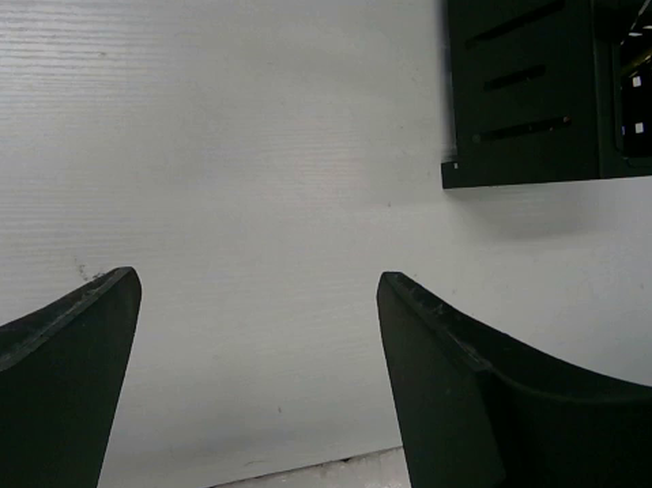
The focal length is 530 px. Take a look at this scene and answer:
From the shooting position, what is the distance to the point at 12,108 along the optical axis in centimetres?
27.3

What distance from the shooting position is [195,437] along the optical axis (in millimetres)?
327

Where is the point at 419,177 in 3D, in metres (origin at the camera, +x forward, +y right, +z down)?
(0.381, 0.065, -0.047)

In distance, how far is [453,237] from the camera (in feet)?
1.297

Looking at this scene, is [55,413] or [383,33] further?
[383,33]

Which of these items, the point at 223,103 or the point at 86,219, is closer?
the point at 86,219

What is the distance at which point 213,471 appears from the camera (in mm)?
333

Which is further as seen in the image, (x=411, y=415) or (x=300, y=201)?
(x=300, y=201)

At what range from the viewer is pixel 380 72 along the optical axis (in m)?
0.363

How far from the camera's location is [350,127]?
35.7cm

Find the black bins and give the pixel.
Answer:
(528, 36)

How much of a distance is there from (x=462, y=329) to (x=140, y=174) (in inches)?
9.78

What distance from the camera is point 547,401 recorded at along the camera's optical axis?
0.061 meters

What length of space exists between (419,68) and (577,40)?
121 mm

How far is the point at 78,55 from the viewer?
11.21 inches

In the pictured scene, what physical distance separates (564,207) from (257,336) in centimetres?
26.6

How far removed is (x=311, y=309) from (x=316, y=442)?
90mm

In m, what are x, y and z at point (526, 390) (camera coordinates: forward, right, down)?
(0.068, 0.024, 0.018)
